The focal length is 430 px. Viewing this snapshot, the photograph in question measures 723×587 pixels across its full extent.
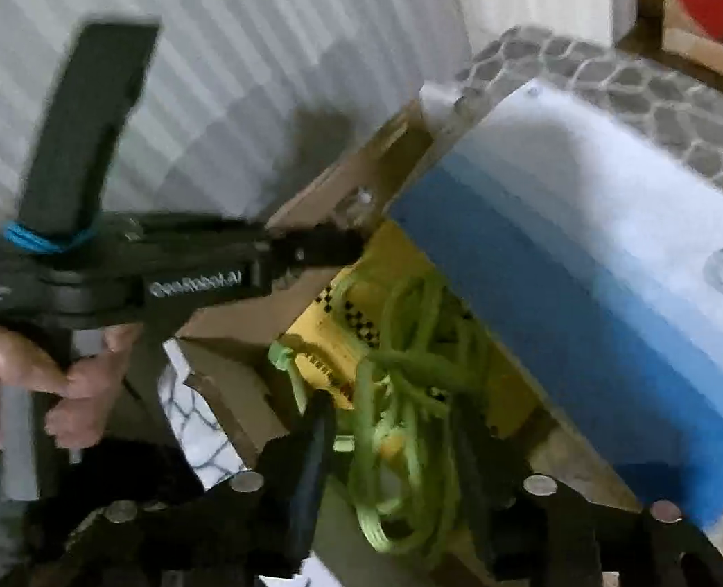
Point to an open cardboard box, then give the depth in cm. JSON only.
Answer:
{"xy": [225, 386], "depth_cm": 17.7}

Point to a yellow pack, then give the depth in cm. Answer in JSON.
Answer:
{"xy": [326, 348], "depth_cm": 21.0}

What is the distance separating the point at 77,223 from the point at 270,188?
1.416ft

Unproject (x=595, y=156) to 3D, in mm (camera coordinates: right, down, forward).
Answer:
(87, -51, 137)

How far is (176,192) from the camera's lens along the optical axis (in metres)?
0.448

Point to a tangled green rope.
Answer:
(402, 386)

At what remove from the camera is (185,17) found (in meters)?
0.319

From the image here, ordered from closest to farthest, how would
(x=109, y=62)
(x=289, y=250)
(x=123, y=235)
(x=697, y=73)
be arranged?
(x=109, y=62), (x=123, y=235), (x=289, y=250), (x=697, y=73)

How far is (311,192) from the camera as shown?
7.53 inches

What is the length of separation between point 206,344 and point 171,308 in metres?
0.075

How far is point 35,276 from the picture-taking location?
0.321ft

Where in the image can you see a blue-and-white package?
(610, 283)

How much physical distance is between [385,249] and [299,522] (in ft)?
0.529

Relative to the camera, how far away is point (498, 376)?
0.554ft

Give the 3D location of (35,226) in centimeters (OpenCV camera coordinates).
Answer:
(-10.2, -2.0, 10.3)

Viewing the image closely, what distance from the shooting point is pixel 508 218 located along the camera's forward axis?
0.146 meters

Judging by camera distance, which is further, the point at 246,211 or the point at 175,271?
the point at 246,211

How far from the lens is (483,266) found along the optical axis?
142mm

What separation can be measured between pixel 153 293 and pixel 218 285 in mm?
20

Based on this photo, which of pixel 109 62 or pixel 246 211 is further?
pixel 246 211

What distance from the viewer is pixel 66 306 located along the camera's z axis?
10.2cm
